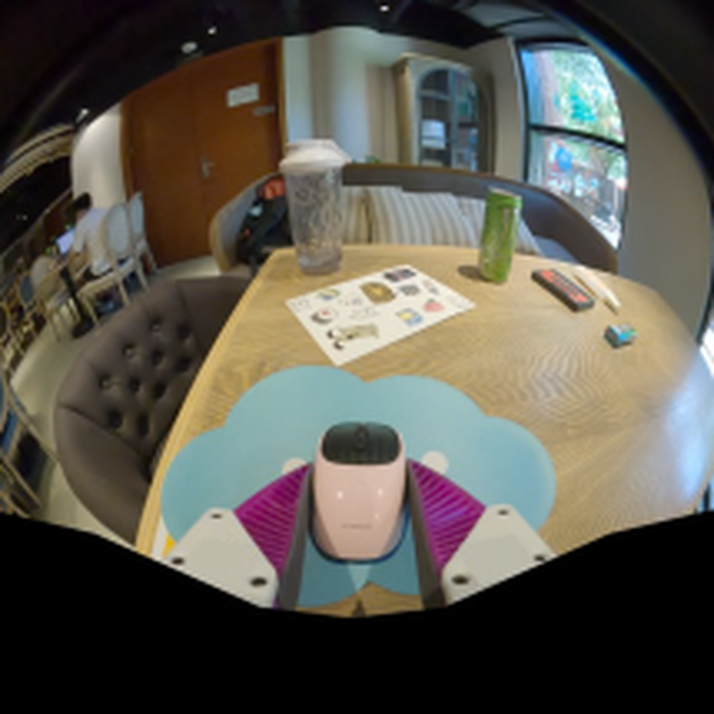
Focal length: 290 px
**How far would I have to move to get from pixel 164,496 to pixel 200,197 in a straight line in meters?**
3.163 m

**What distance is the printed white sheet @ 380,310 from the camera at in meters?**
0.368 m

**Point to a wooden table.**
479,366

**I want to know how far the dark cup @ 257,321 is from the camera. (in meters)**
Not in this picture

